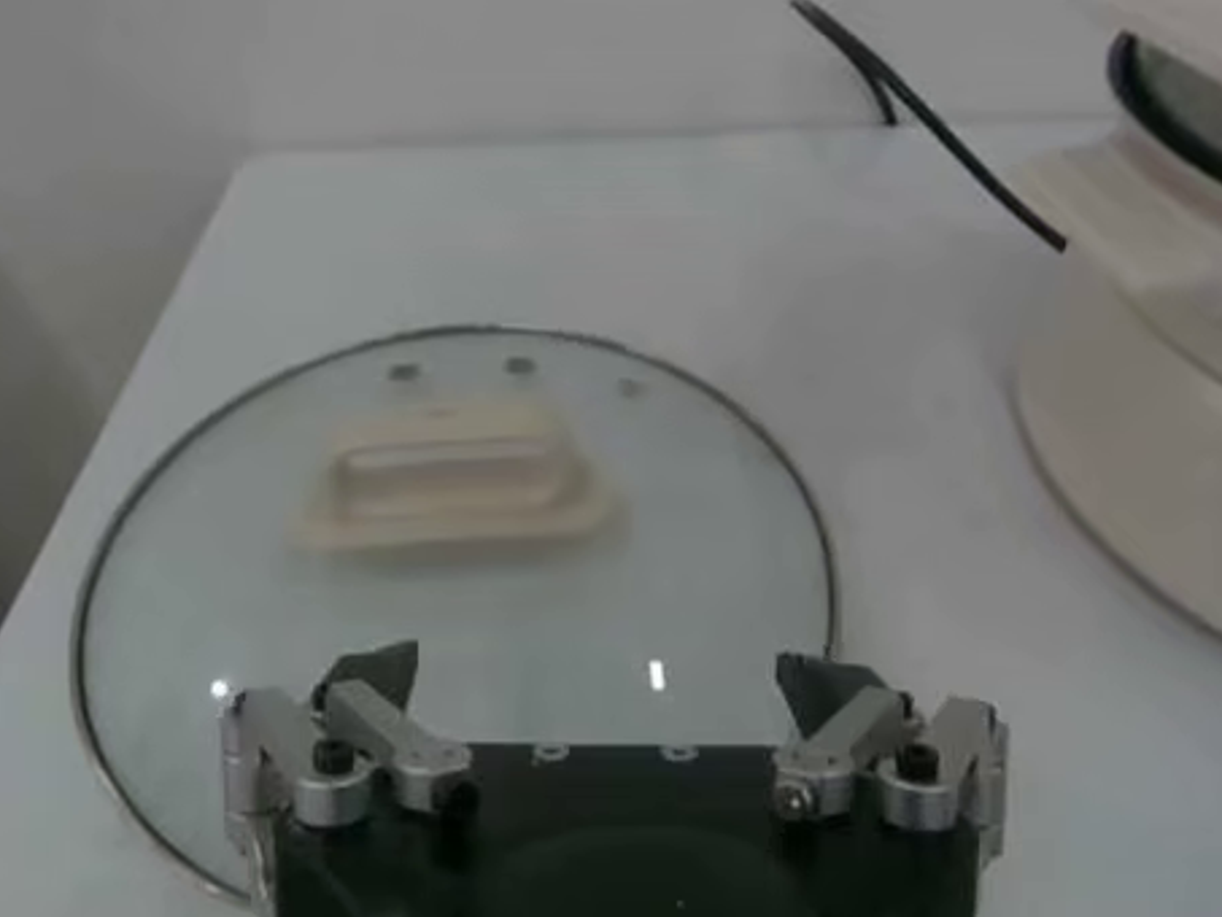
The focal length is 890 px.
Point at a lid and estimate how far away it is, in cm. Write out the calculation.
Location: (497, 494)
Endpoints: (76, 682), (798, 480)
Size in pixels = √((798 - 76)² + (682 - 480)²) = 750 px
Real size ≈ 28.4 cm
Depth = focal length × real size / size in pixels = 890 × 28.4 / 750 = 33.7 cm
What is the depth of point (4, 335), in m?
0.691
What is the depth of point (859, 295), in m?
0.476
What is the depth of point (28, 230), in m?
0.635
